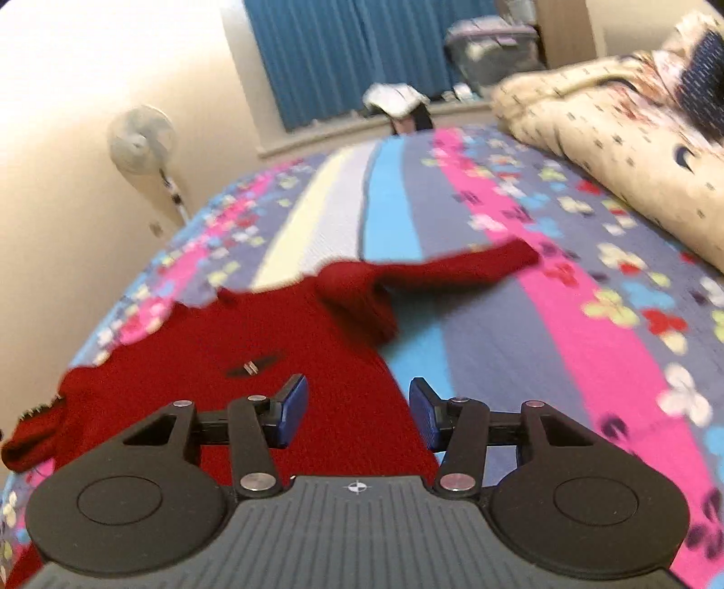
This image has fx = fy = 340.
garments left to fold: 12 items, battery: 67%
Input: Of the sweater @ 254,354 and the surface at 229,67, which is a longer way from the camera? Answer in a sentence.
Output: That's the surface at 229,67.
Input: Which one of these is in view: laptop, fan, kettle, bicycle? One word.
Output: Fan
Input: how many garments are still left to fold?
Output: There are 12 items left to fold.
Input: Is the cream star-print duvet @ 611,132 more than 0.34 m from where the picture was taken? Reply YES or NO.
Output: YES.
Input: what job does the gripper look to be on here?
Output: It looks like it's handling or folding a dark red long-sleeved garment laid out on a bed.
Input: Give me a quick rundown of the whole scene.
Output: A dark red long-sleeved garment is spread on a bed with a striped, floral sheet, and a black and grey gripper is in the foreground. A cream patterned duvet is bunched up on the right. Behind the bed there's a fan on the left, blue curtains and a ledge with some items on it.
